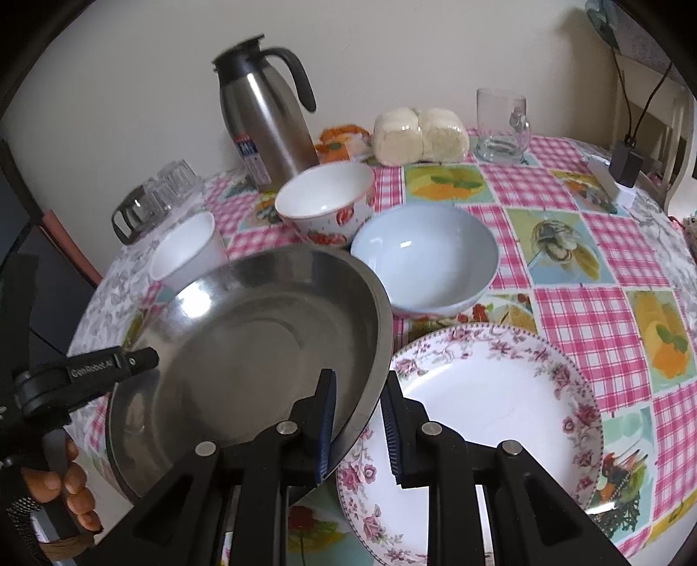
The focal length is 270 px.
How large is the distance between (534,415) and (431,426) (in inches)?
5.18

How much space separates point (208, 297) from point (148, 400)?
10.8cm

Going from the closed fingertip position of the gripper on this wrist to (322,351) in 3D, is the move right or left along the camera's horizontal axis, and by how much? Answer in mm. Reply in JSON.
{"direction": "left", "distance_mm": 21}

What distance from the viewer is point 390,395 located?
0.315 feet

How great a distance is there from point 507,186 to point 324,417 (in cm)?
36.2

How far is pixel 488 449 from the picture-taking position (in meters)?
0.07

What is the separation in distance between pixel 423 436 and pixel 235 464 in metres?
0.06

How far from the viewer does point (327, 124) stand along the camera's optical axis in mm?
483

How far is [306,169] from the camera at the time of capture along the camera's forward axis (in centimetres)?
40.7

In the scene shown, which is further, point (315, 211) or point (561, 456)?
point (315, 211)

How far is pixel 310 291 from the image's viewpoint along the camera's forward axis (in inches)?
7.76

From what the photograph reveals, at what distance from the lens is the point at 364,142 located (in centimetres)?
38.4

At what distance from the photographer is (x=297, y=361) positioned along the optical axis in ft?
0.56

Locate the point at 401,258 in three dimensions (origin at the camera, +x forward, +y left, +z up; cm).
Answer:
(23.4, -4.3, 4.3)

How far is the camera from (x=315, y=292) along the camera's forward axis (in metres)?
0.20

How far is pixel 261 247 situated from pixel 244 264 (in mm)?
123

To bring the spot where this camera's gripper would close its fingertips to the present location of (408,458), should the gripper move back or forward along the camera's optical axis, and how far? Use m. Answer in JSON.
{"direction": "back", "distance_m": 0.062}

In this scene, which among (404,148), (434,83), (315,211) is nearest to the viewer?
(315,211)

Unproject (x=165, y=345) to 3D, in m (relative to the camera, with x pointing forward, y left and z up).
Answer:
(0.196, 0.168, -0.034)

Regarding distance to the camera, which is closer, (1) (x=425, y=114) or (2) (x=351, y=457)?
(2) (x=351, y=457)

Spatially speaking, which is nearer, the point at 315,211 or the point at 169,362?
the point at 169,362

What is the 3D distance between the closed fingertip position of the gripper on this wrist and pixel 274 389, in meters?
0.06

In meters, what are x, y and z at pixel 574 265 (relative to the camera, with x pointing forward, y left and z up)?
(0.207, -0.232, 0.043)

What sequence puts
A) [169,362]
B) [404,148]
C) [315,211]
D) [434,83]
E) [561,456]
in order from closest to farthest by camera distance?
[561,456]
[169,362]
[315,211]
[404,148]
[434,83]

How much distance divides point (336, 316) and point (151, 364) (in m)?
0.16

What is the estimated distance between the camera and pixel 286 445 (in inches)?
2.79

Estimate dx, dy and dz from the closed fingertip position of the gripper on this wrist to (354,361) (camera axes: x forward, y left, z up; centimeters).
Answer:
(2.6, 0.0, 0.4)
